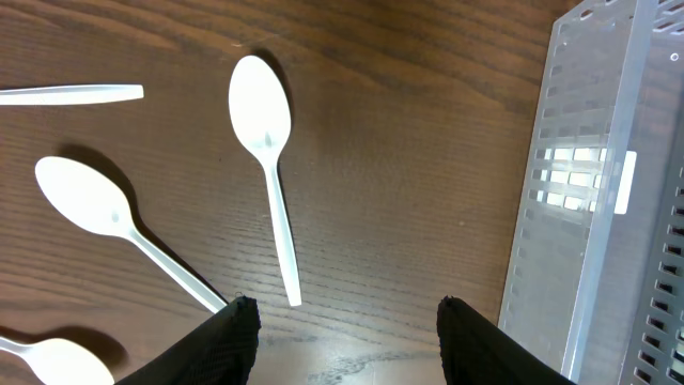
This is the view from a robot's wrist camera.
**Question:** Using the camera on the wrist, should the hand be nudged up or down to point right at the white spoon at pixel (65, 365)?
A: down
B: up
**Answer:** A

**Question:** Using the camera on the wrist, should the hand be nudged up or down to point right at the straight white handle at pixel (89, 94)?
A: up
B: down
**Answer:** A

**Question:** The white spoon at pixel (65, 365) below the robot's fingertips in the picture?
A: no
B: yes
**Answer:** B

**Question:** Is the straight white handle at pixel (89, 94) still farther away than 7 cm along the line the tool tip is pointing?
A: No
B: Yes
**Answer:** B

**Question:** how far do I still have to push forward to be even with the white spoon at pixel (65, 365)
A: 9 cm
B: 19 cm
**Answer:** A

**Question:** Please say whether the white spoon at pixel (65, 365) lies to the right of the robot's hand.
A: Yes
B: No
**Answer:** B

